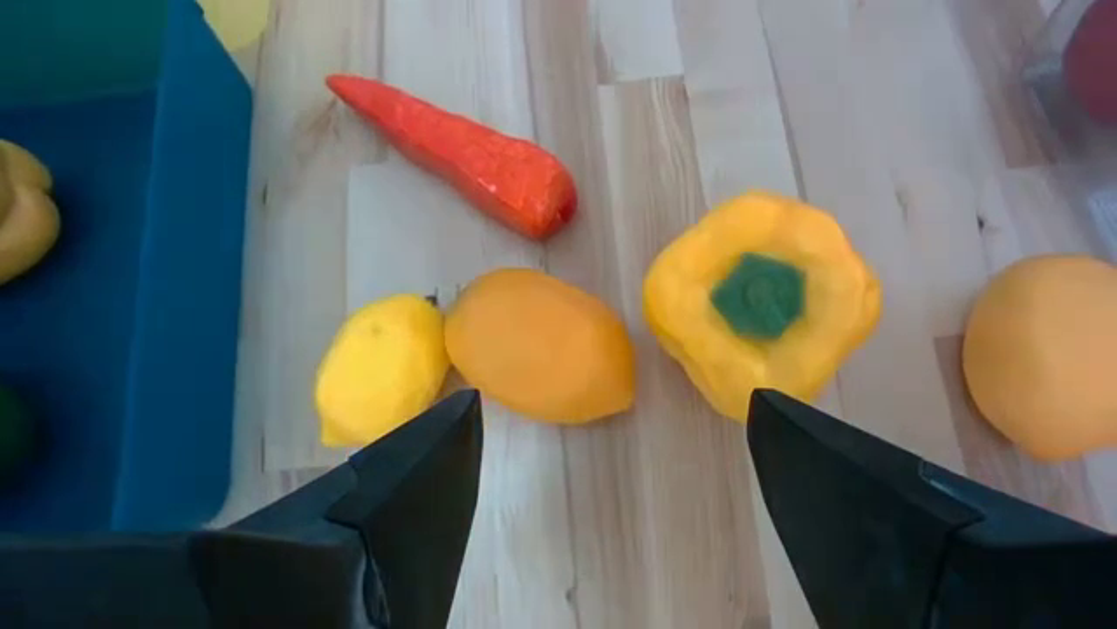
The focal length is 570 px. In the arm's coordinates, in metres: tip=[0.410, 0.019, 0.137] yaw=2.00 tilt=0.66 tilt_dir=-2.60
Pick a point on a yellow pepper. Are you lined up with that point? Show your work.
Yellow pepper: pixel (761, 299)
Going straight down, the gripper lands at: (618, 463)
Error right in the picture ≈ 0.047 m
Error up in the picture ≈ 0.045 m
Picture right, in the arm's axes = (cos(yaw), sin(yaw)) = (cos(2.00), sin(2.00)) = (-0.416, 0.909)
Picture up, in the arm's axes = (-sin(yaw), cos(yaw)) = (-0.909, -0.416)
Move = error right · picture right + error up · picture up = 0.047 · (-0.416, 0.909) + 0.045 · (-0.909, -0.416) = (-0.060, 0.024) m
Goal = tip + move = (0.410, 0.019) + (-0.060, 0.024) = (0.350, 0.043) m
Distance to move = √((-0.060)² + 0.024²) = 0.065 m
Lined up (within 0.02 m)? 0.065 ≥ 0.02, so no
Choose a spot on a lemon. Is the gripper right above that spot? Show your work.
Lemon: pixel (379, 366)
Going straight down, the gripper lands at: (618, 463)
Error right in the picture ≈ -0.090 m
Error up in the picture ≈ 0.034 m
Picture right, in the arm's axes = (cos(yaw), sin(yaw)) = (cos(2.00), sin(2.00)) = (-0.416, 0.909)
Picture up, in the arm's axes = (-sin(yaw), cos(yaw)) = (-0.909, -0.416)
Move = error right · picture right + error up · picture up = -0.090 · (-0.416, 0.909) + 0.034 · (-0.909, -0.416) = (0.007, -0.096) m
Goal = tip + move = (0.410, 0.019) + (0.007, -0.096) = (0.417, -0.077) m
Distance to move = √(0.007² + (-0.096)²) = 0.096 m
Lined up (within 0.02 m)? 0.096 ≥ 0.02, so no
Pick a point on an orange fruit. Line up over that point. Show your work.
Orange fruit: pixel (543, 343)
Going straight down, the gripper lands at: (618, 463)
Error right in the picture ≈ -0.025 m
Error up in the picture ≈ 0.039 m
Picture right, in the arm's axes = (cos(yaw), sin(yaw)) = (cos(2.00), sin(2.00)) = (-0.416, 0.909)
Picture up, in the arm's axes = (-sin(yaw), cos(yaw)) = (-0.909, -0.416)
Move = error right · picture right + error up · picture up = -0.025 · (-0.416, 0.909) + 0.039 · (-0.909, -0.416) = (-0.025, -0.039) m
Goal = tip + move = (0.410, 0.019) + (-0.025, -0.039) = (0.385, -0.020) m
Distance to move = √((-0.025)² + (-0.039)²) = 0.046 m
Lined up before moving (within 0.02 m)? 0.046 ≥ 0.02, so no
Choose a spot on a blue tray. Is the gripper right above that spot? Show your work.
Blue tray: pixel (157, 262)
Going straight down, the gripper lands at: (618, 463)
Error right in the picture ≈ -0.173 m
Error up in the picture ≈ 0.071 m
Picture right, in the arm's axes = (cos(yaw), sin(yaw)) = (cos(2.00), sin(2.00)) = (-0.416, 0.909)
Picture up, in the arm's axes = (-sin(yaw), cos(yaw)) = (-0.909, -0.416)
Move = error right · picture right + error up · picture up = -0.173 · (-0.416, 0.909) + 0.071 · (-0.909, -0.416) = (0.007, -0.187) m
Goal = tip + move = (0.410, 0.019) + (0.007, -0.187) = (0.417, -0.168) m
Distance to move = √(0.007² + (-0.187)²) = 0.187 m
Lined up (within 0.02 m)? 0.187 ≥ 0.02, so no
